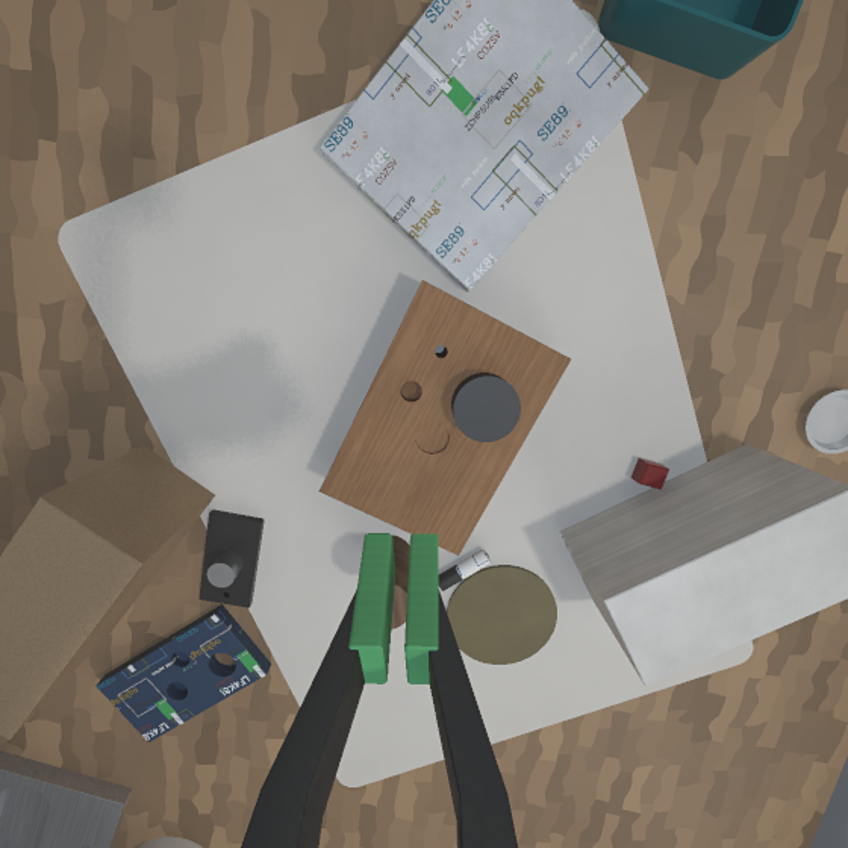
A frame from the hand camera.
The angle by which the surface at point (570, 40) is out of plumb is 90 deg.
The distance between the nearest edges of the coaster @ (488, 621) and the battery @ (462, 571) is 0.5 centimeters.
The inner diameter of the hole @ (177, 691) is 2.0 centimeters.
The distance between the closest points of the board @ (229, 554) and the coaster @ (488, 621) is 17.6 centimeters.
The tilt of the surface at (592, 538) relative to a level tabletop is 90 deg.
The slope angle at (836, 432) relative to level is 1 deg.
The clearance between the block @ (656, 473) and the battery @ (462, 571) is 14.0 centimeters.
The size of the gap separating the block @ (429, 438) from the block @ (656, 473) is 10.9 centimeters.
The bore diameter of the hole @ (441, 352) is 0.9 centimeters.
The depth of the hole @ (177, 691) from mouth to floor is 1.2 centimeters.
